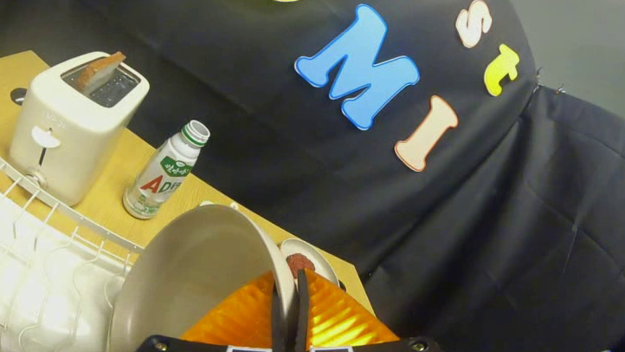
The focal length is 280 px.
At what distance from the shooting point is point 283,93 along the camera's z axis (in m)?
0.70

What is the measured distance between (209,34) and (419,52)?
62.1 centimetres

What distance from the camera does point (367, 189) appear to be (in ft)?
3.15

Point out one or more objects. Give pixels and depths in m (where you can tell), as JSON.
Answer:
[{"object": "cream toaster", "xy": [72, 128], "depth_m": 0.202}, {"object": "small drink bottle", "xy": [163, 172], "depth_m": 0.324}, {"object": "plate", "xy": [193, 271], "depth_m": 0.205}, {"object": "white wire dish rack", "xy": [3, 254]}]

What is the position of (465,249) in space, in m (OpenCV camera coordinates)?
(0.583, 0.325, 0.939)

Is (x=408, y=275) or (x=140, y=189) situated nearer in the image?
(x=140, y=189)

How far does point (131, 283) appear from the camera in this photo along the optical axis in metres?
0.19

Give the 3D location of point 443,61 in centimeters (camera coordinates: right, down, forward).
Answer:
(45.2, -43.3, 81.7)

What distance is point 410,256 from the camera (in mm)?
1053

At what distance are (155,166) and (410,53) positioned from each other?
0.79m

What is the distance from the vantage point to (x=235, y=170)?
78.1 centimetres

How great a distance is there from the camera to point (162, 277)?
20.5 centimetres

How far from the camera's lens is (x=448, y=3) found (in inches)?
27.36

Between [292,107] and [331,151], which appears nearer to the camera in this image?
[292,107]

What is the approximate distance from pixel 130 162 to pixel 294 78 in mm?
462

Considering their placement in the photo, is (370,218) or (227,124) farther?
(370,218)

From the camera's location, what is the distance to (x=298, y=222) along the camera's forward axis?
0.94 meters

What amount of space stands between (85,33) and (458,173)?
1342mm
